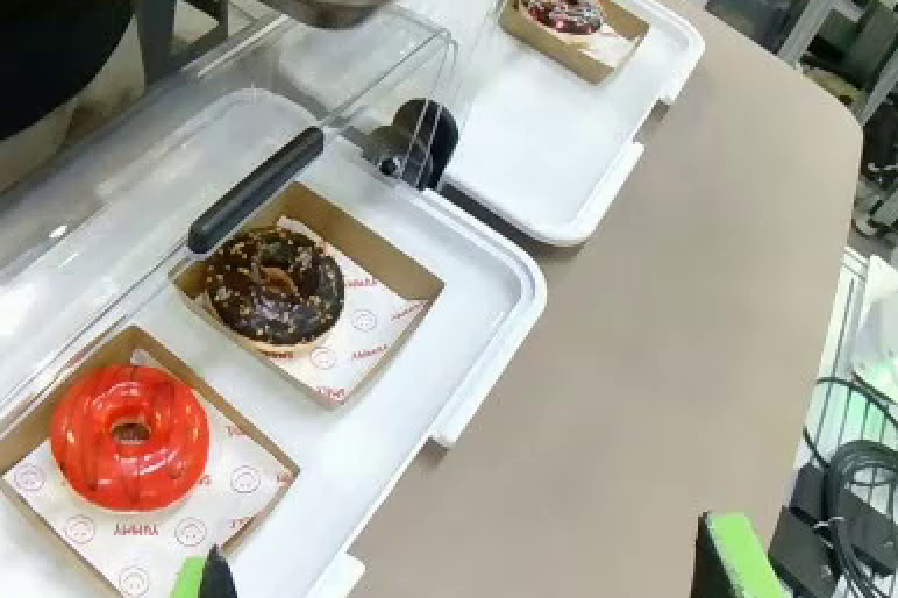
[INFO] grip width for the red-glazed donut near x=129, y=431: 9.3 cm
[INFO] farther object (the chocolate donut near x=275, y=287 | the red-glazed donut near x=129, y=431): The chocolate donut
[INFO] straight-line distance the chocolate donut near x=275, y=287 to the red-glazed donut near x=129, y=431: 15.1 cm
